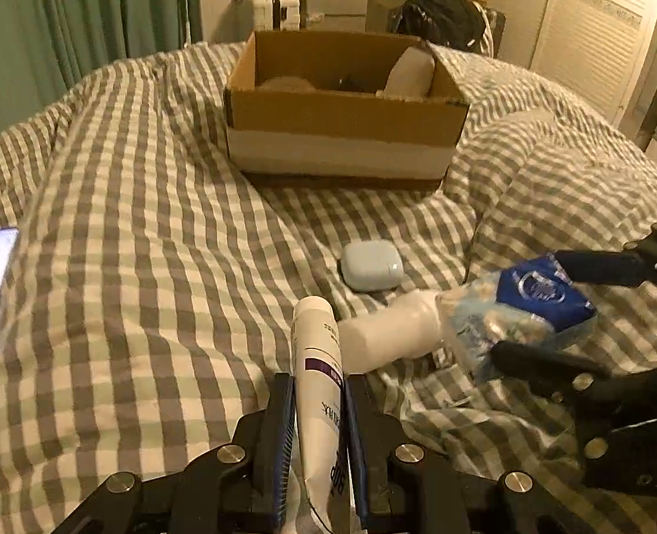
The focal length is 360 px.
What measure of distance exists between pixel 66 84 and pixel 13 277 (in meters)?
2.263

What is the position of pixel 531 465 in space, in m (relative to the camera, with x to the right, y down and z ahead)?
(0.109, 0.102, 0.148)

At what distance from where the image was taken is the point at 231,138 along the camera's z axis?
305 millimetres

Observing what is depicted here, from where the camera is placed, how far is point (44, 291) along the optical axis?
5.17 inches

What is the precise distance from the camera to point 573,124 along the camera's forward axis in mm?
513

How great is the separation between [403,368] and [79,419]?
0.637 ft

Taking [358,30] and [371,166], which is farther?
[358,30]

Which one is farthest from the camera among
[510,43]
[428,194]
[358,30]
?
[510,43]

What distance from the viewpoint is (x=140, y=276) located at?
16.4 cm

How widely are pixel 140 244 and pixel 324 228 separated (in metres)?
0.172

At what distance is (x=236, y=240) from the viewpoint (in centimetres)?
26.3

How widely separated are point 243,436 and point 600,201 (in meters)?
0.305

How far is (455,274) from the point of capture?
29.1cm

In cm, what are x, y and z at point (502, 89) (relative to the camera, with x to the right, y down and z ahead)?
(26.9, -27.8, 46.5)

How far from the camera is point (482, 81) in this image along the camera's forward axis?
0.496m

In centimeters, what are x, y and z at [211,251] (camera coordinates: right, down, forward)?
(-7.8, -1.1, 23.1)

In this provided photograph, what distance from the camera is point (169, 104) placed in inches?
15.34

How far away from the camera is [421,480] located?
6.7 cm

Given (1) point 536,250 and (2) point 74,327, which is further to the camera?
(1) point 536,250

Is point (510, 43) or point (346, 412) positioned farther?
point (510, 43)

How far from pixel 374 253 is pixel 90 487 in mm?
251

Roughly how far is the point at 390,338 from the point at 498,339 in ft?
0.207

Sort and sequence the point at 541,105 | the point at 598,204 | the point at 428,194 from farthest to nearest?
the point at 541,105, the point at 428,194, the point at 598,204
